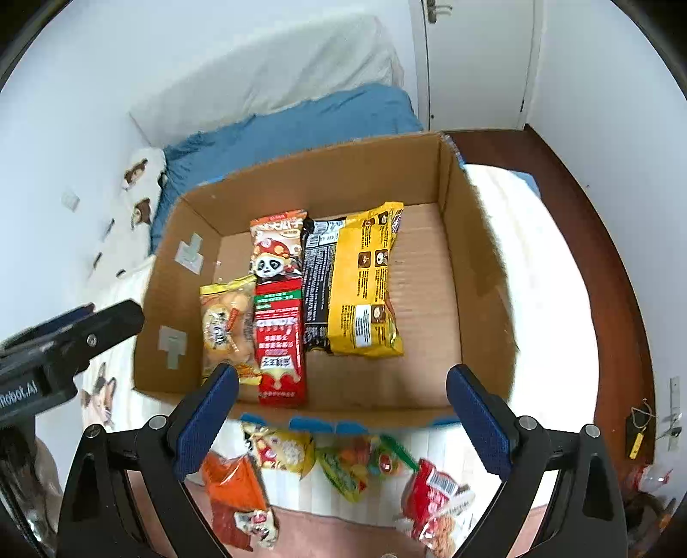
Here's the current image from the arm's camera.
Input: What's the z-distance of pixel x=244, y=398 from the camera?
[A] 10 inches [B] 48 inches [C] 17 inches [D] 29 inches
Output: A
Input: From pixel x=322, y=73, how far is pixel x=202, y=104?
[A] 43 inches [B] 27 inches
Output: B
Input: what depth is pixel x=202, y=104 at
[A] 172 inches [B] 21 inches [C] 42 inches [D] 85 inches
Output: C
